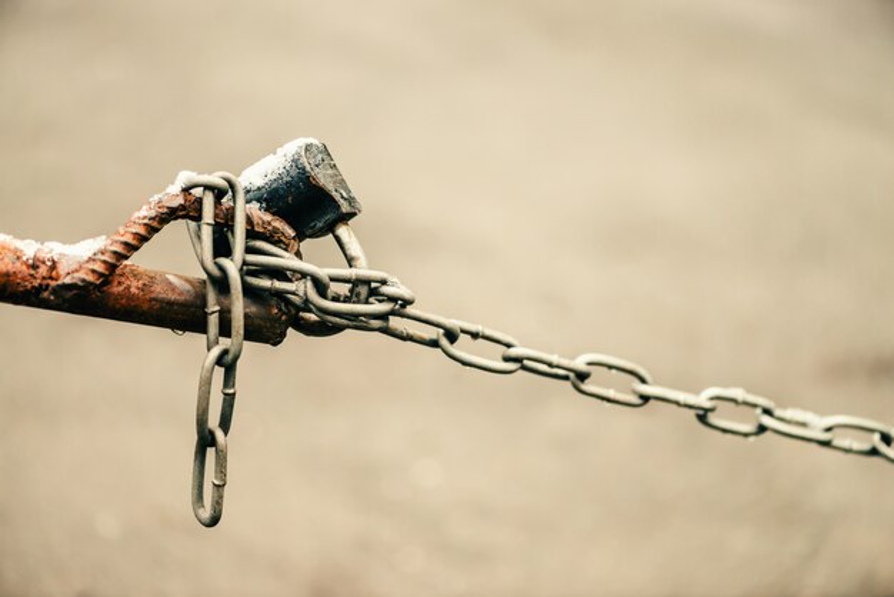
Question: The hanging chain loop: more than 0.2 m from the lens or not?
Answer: Yes

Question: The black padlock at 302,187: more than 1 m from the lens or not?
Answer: No

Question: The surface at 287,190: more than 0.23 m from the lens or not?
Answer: Yes

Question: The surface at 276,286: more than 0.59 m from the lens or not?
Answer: No

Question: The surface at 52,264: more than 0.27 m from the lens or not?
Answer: Yes

